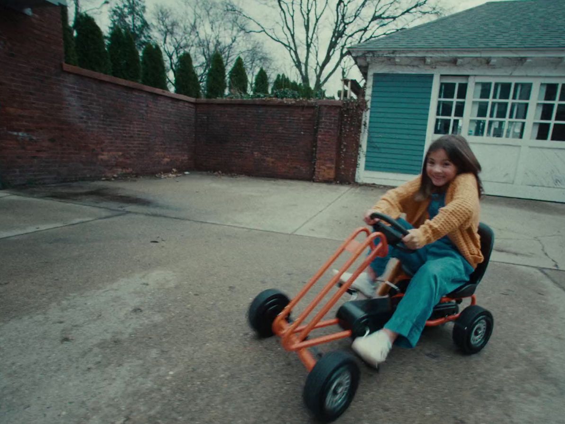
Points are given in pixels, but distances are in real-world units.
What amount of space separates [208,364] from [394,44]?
8950 millimetres

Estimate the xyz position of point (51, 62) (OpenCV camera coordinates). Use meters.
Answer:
(-4.31, -2.83, 6.62)

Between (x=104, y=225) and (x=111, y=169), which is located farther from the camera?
(x=111, y=169)

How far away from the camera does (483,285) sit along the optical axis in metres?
2.93

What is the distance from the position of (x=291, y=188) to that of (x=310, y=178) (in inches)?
59.3

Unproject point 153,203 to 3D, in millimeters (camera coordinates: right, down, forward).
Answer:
(-2153, -146, 5786)

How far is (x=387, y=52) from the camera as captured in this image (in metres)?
7.96

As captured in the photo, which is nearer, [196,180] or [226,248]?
[226,248]

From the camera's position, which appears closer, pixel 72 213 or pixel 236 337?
pixel 236 337

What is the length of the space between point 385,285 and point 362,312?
504 mm

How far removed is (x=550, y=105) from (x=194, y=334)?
9.38 meters

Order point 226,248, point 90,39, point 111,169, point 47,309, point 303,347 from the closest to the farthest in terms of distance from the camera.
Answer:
point 303,347
point 47,309
point 226,248
point 111,169
point 90,39

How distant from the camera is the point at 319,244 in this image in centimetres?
398

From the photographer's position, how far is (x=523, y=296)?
271 cm

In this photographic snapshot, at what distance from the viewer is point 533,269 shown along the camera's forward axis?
3348mm

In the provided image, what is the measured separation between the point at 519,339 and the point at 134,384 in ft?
7.93

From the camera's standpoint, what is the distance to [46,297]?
2546 mm

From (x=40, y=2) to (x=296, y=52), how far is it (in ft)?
76.2

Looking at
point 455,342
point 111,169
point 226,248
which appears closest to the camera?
point 455,342

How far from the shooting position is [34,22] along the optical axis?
6.25 meters

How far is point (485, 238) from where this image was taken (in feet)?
6.59

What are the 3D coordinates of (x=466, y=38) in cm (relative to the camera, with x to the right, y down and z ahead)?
(477, -448, 780)

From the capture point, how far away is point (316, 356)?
1.88 meters
